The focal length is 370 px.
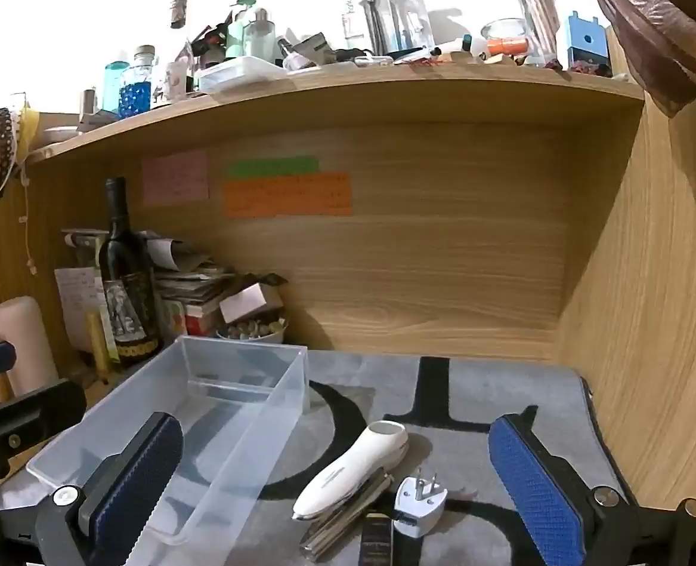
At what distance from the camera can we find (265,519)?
24.5cm

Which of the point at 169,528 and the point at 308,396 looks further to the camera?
the point at 308,396

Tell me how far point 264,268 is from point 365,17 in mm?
415

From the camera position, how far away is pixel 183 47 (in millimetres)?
361

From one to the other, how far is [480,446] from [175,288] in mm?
438

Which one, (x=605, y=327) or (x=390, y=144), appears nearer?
(x=605, y=327)

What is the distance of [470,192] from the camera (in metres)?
0.48

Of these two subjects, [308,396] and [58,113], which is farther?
[58,113]

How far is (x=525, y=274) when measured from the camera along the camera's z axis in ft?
1.62

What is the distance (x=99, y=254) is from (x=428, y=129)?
18.95 inches

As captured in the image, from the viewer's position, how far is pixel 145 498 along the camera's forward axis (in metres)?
0.07

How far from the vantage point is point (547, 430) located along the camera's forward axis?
33.3 centimetres

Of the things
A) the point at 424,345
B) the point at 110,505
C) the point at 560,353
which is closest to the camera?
the point at 110,505

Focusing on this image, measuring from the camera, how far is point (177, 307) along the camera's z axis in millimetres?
498

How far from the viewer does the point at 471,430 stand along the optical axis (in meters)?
0.35

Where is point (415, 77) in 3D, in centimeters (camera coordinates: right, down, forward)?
(5.6, -17.1, 26.8)

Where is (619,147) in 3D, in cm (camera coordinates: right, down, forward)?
(28.1, -14.7, 28.6)

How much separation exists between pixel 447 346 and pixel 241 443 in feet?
1.27

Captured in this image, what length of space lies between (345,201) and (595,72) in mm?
378

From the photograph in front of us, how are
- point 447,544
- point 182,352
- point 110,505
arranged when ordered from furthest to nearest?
point 182,352, point 447,544, point 110,505

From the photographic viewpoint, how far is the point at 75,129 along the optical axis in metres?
0.42

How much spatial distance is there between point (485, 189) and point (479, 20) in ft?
0.90

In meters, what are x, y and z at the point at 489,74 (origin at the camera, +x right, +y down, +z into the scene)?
(0.117, -0.174, 0.254)
